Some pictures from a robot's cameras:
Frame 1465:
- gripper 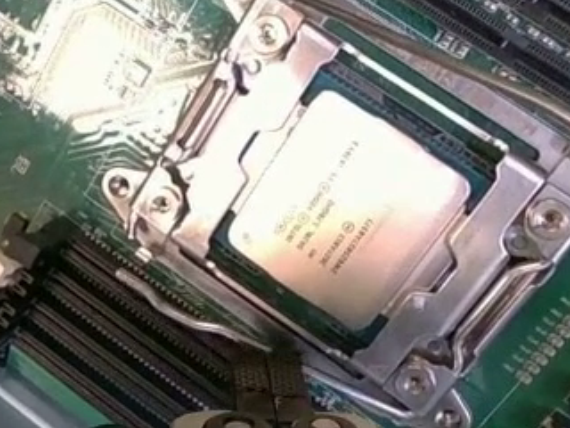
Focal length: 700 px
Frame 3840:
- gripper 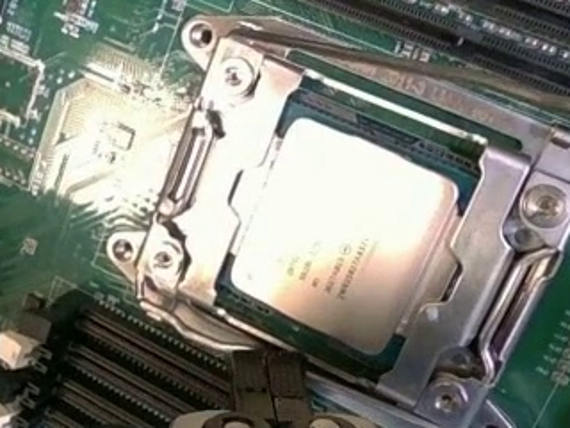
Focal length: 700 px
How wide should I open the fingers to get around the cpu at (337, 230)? approx. 3.8 cm
